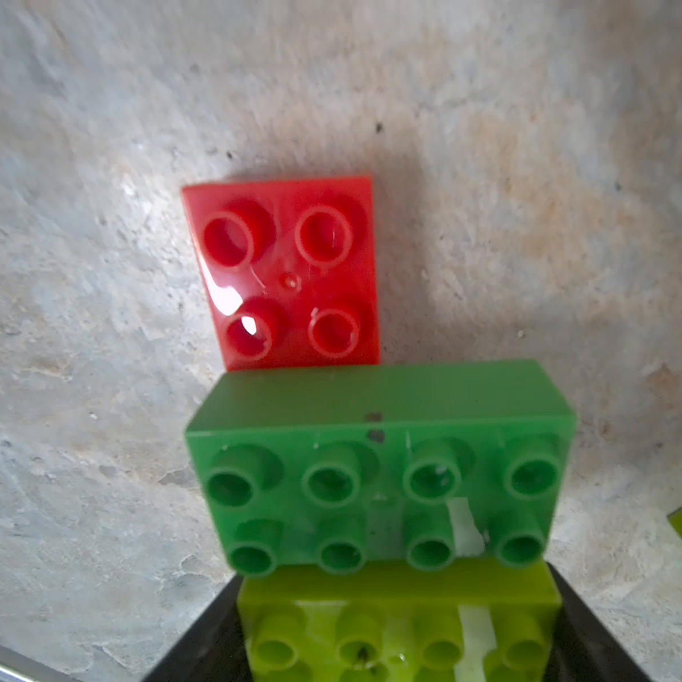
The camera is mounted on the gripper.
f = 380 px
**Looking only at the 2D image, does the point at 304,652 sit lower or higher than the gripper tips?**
Lower.

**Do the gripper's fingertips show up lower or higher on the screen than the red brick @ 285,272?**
Lower.

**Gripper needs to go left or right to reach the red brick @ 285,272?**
Left.

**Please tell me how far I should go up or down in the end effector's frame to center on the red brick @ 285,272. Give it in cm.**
Up: 6.9 cm.

